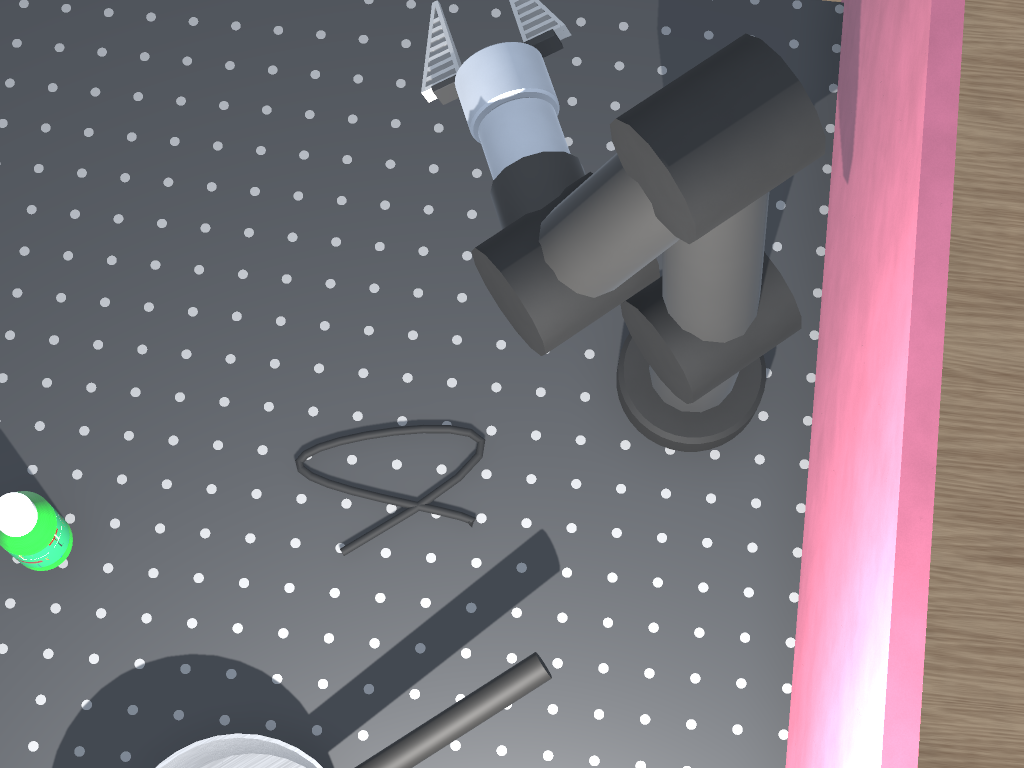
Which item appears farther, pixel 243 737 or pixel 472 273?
pixel 472 273

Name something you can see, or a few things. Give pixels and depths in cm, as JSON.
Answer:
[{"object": "bottle", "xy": [33, 531], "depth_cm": 161.4}]

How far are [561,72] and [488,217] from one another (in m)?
0.137

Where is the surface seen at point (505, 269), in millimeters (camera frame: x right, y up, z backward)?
(-4, 74, -1451)

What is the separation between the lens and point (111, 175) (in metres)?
1.780

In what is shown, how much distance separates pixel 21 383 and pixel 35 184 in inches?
6.43

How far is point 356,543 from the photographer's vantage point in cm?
170.0

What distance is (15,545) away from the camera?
1.619 metres

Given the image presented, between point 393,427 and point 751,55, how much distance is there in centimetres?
54.1

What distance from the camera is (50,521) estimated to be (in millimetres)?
1628

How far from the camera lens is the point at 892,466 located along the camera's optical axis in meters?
1.307

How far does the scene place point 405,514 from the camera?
5.596 feet

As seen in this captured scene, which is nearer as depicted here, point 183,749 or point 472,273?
point 183,749

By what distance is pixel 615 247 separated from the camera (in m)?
1.393

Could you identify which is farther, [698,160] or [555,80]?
[555,80]

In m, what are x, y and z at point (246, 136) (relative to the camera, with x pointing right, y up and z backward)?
(-0.212, 0.198, -1.789)

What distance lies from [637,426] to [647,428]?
0.020 metres

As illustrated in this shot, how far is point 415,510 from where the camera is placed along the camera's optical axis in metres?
1.707
